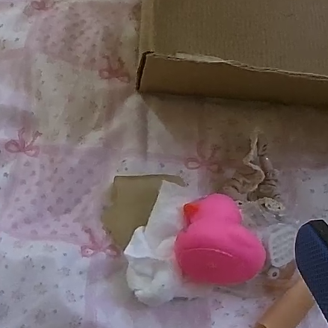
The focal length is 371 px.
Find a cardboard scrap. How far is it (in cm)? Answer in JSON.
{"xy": [132, 206], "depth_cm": 21.4}
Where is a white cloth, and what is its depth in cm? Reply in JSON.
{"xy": [153, 269], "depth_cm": 18.2}
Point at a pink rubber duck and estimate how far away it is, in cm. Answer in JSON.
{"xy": [219, 242], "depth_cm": 16.7}
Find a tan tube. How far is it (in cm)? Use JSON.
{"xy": [283, 317], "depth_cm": 17.8}
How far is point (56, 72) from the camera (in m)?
0.26
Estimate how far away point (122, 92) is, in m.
0.26
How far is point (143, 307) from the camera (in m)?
0.19
